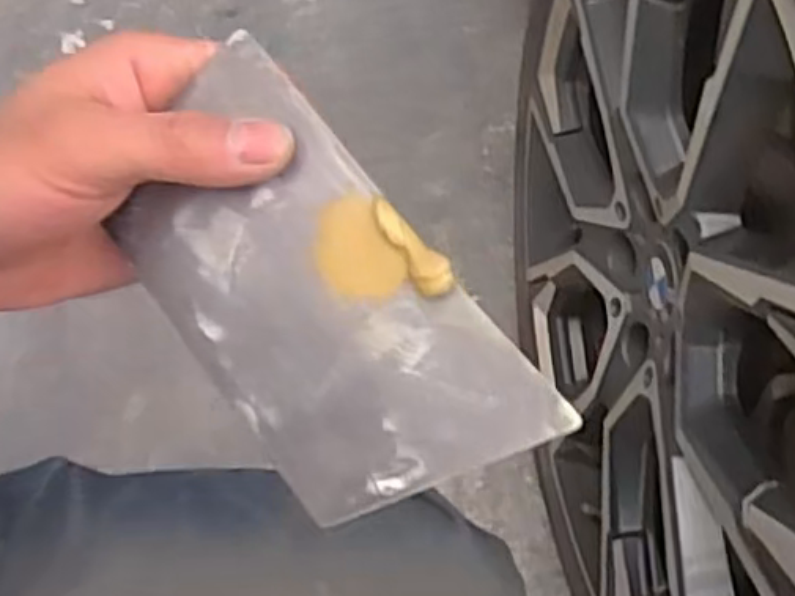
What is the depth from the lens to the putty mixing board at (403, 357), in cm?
26.2
